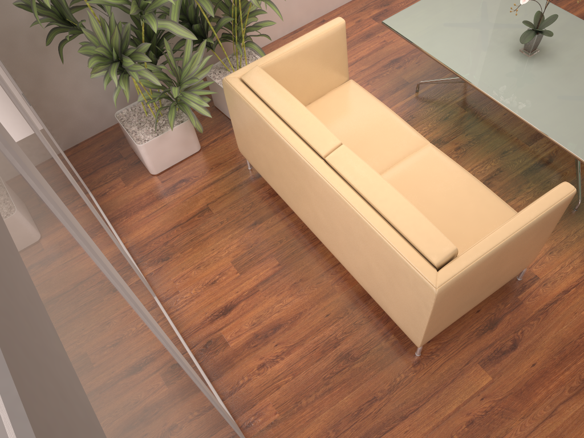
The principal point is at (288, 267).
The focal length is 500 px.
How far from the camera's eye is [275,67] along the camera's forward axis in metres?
2.99

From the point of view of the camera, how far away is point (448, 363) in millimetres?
2744

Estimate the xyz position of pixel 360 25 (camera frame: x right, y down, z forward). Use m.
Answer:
(0.62, -2.07, 4.31)

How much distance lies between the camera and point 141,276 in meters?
2.80

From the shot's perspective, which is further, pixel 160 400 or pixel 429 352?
pixel 429 352

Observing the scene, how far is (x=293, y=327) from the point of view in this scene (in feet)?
9.65

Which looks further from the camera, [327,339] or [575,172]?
[575,172]

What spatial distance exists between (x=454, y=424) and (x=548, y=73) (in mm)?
2126

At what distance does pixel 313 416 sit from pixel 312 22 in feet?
11.2

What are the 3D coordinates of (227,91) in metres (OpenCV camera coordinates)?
(-0.36, -1.04, 2.96)

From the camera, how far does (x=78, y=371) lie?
0.37 metres

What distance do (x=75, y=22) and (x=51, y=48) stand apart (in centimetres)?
61

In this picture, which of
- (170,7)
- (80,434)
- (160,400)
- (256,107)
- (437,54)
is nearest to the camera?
(80,434)

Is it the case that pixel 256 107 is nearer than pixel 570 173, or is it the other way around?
pixel 256 107

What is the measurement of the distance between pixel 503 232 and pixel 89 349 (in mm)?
2089

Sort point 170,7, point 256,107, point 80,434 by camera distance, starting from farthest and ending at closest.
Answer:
point 170,7, point 256,107, point 80,434

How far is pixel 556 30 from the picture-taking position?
10.5ft

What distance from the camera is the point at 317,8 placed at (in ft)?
14.3

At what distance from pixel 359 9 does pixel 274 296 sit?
289 cm

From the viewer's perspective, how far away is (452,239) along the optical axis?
2661mm

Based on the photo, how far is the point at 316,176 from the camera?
2.51 metres

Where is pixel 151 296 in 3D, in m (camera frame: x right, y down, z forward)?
(-0.70, 0.15, 2.58)

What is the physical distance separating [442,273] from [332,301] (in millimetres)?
970
